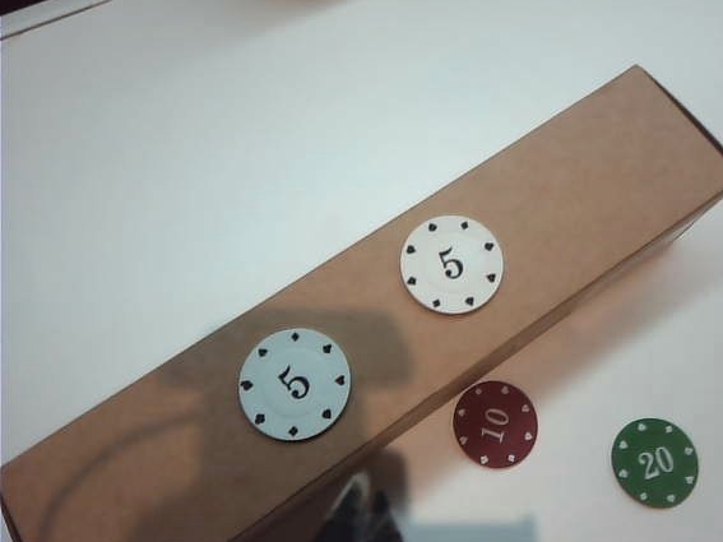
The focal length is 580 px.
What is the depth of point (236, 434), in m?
0.198
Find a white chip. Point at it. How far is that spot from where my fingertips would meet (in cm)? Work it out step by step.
Where the fingertips would meet: pixel (362, 515), depth ≈ 9.5 cm
White chip: pixel (296, 376), depth ≈ 20.2 cm
Forward = object depth − fingertip depth = 20.2 − 9.5 = 10.7 cm
Right of the fingertips ≈ -3.3 cm
Down from the fingertips ≈ -0.5 cm
Total distance = √(forward² + right² + down²) = √(10.7² + (-3.3)² + (-0.5)²) = 11.2 cm
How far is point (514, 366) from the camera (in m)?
0.275
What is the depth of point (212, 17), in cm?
32.5
